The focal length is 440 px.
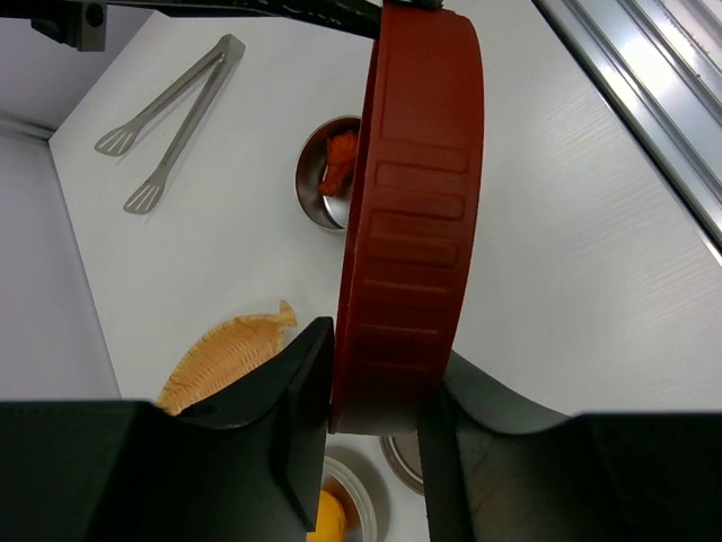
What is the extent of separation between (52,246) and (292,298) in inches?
18.17

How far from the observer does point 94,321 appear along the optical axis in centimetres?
68.0

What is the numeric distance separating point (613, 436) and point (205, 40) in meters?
0.68

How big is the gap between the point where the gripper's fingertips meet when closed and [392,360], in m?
0.07

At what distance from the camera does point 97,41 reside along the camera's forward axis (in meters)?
0.13

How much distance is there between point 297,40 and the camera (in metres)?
0.51

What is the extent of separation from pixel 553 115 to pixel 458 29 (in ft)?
1.11

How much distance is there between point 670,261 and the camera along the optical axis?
335 millimetres

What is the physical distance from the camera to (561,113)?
37.6 centimetres

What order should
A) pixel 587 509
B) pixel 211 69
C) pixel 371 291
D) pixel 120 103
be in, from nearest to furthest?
pixel 587 509 < pixel 371 291 < pixel 211 69 < pixel 120 103

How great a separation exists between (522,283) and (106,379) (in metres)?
0.60

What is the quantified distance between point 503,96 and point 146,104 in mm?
514

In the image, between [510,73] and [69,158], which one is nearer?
[510,73]

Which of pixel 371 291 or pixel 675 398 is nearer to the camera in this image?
pixel 371 291

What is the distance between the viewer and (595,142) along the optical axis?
363 millimetres

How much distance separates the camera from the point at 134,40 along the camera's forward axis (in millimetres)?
656

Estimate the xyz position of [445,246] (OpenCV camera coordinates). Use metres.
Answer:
(0.013, -0.004, 0.075)

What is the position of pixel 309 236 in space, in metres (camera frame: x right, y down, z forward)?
(-0.064, -0.039, 0.492)

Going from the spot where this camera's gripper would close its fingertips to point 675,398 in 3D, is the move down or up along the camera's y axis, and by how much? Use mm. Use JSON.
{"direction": "down", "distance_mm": 77}

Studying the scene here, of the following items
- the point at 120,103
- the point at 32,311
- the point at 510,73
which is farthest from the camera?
the point at 120,103

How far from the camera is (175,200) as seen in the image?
0.60 m

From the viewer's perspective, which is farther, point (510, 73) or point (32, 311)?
point (32, 311)

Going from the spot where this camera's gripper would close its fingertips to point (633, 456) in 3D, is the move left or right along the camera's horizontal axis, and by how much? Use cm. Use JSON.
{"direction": "right", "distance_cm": 1.8}

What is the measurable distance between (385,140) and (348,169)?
1.249 feet

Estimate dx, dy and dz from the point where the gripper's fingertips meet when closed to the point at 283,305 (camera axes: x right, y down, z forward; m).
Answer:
(-0.084, 0.014, 0.291)

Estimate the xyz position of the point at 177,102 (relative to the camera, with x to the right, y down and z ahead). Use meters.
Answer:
(-0.261, -0.234, 0.604)

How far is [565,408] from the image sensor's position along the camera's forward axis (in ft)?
1.20
